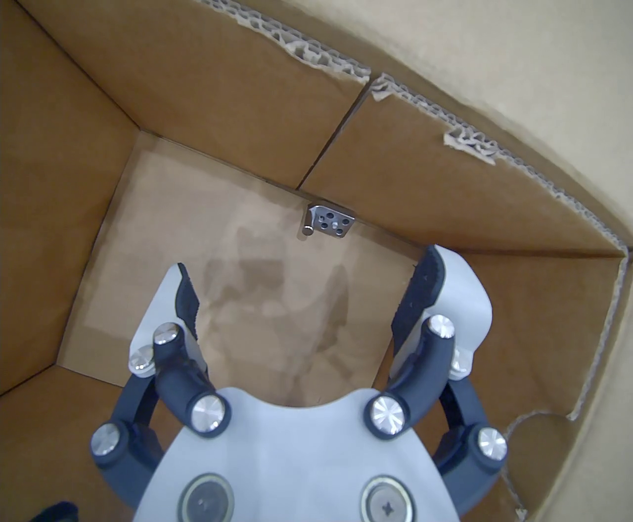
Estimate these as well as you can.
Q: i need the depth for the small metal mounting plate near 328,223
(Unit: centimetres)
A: About 21.1cm
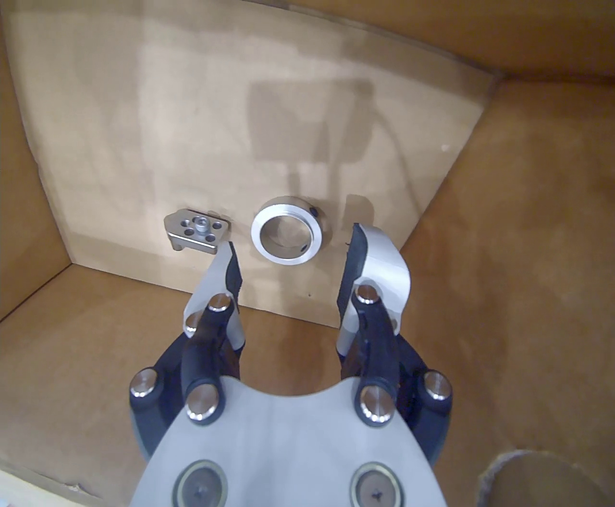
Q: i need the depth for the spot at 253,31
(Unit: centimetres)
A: About 11.0cm
